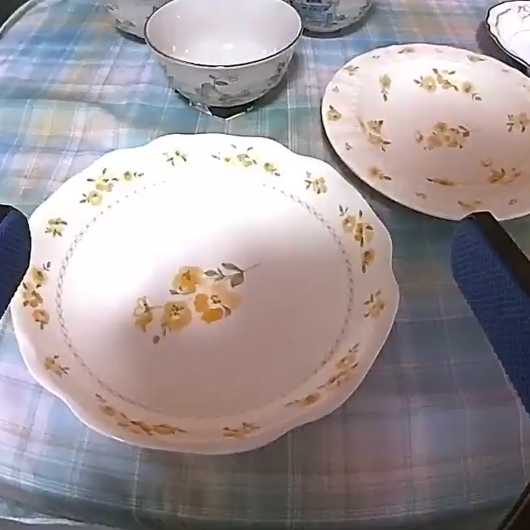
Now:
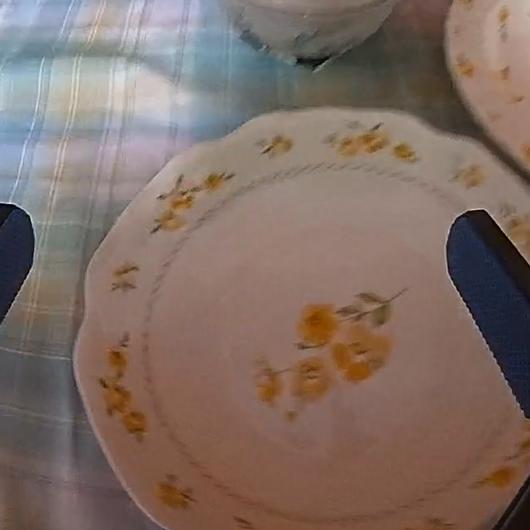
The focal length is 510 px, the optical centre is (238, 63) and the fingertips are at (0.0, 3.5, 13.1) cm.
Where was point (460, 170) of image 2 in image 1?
[311, 182]
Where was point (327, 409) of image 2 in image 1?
[184, 338]
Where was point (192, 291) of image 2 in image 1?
[102, 247]
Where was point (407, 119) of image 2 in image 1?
[274, 145]
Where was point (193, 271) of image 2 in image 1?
[104, 234]
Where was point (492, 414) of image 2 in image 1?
[313, 356]
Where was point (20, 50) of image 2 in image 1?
[13, 92]
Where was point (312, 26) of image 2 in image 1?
[212, 78]
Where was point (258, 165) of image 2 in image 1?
[162, 169]
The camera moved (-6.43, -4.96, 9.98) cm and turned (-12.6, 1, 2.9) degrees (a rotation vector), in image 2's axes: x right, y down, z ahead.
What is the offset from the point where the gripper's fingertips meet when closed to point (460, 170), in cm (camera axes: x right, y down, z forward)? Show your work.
Match in image 1: (311, 182)
Lens distortion: too large to triangulate
Depth ≈ 22.4 cm
Right of the camera ≈ 10.6 cm
Down from the camera ≈ 5.1 cm
Offset = (right, down, depth) - fingertips = (10.6, 5.1, 22.4) - (0.0, 3.5, 13.1) = (10.6, 1.6, 9.3) cm
Would the fingertips close on that exact spot? no
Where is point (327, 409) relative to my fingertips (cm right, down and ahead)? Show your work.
Match in image 1: (184, 338)
Lens distortion: too large to triangulate
Depth ≈ 17.2 cm
Right of the camera ≈ 3.7 cm
Down from the camera ≈ 14.2 cm
Offset = (right, down, depth) - fingertips = (3.7, 14.2, 17.2) - (0.0, 3.5, 13.1) = (3.7, 10.7, 4.1) cm
Would the fingertips close on that exact spot? no
